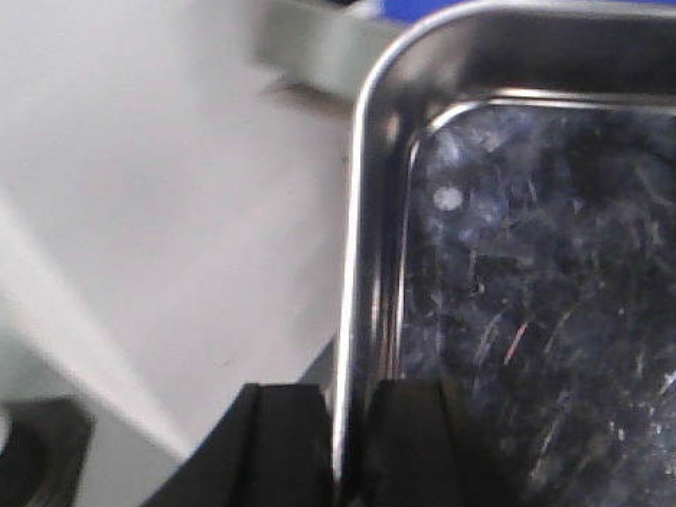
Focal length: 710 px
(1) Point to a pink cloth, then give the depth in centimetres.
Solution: not found
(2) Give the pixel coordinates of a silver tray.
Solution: column 584, row 310
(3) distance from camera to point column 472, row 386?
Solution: 15.6cm
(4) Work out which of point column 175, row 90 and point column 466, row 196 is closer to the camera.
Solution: point column 466, row 196
